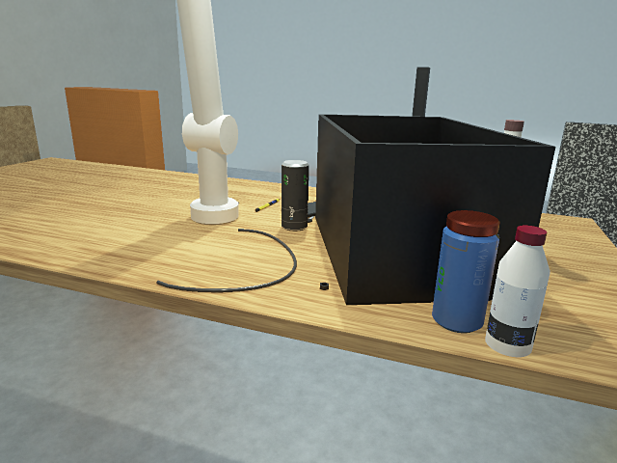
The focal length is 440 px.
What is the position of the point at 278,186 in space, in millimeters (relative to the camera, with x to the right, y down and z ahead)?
(-83, -124, 1211)

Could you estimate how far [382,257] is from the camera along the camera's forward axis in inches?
22.91

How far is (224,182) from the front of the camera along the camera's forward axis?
2.956ft

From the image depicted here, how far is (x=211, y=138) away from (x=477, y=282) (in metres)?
0.559

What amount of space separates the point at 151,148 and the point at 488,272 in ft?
7.021

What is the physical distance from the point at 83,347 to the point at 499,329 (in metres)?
2.068

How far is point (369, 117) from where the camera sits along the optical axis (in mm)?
885

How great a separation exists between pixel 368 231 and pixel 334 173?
16.1 centimetres

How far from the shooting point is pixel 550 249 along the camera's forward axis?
81.6cm

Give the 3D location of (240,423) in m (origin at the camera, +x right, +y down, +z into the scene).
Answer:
(-0.252, 0.715, 1.646)

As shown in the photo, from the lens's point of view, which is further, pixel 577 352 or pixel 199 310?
pixel 199 310

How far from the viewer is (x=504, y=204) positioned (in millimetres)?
573

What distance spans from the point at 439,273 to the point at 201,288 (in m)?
0.327

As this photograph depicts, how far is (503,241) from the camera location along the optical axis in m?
0.592

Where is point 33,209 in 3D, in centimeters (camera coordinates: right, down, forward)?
(-59.2, -4.7, 96.5)

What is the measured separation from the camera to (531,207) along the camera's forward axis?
578 mm

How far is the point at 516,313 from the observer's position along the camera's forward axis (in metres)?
0.480

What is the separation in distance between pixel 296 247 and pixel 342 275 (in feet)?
0.615

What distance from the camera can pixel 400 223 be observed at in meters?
0.568
